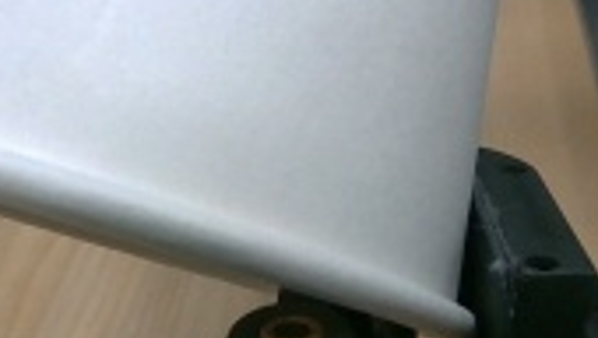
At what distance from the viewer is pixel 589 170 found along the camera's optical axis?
0.312m

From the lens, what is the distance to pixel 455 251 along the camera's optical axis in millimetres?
85

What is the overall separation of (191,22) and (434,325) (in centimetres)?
3.7

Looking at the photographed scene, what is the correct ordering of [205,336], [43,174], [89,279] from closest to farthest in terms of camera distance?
1. [43,174]
2. [205,336]
3. [89,279]

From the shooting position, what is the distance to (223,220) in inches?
2.62

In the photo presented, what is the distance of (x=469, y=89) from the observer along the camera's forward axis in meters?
0.088

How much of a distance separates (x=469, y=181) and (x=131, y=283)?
9.49 inches

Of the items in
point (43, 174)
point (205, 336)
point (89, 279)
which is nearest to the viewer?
point (43, 174)

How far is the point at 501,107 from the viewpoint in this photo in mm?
352

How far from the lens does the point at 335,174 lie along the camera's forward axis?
73 mm

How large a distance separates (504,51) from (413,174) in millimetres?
324

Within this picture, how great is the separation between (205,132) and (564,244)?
0.135 feet

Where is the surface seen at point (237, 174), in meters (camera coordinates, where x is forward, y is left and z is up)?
(0.069, 0.005, -0.001)

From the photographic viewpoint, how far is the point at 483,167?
10.5cm

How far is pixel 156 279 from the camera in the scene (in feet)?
1.013

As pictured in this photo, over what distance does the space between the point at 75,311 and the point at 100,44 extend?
0.833 feet

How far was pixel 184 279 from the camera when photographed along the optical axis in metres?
0.306

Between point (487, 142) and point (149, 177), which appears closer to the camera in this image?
point (149, 177)

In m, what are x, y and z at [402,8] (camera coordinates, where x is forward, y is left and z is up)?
(0.080, -0.011, 0.017)

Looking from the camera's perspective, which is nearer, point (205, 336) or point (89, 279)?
point (205, 336)

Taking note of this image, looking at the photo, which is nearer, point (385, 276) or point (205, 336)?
point (385, 276)

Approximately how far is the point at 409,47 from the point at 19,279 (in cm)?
27.9

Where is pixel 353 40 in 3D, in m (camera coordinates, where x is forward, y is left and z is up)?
(0.076, -0.006, 0.013)
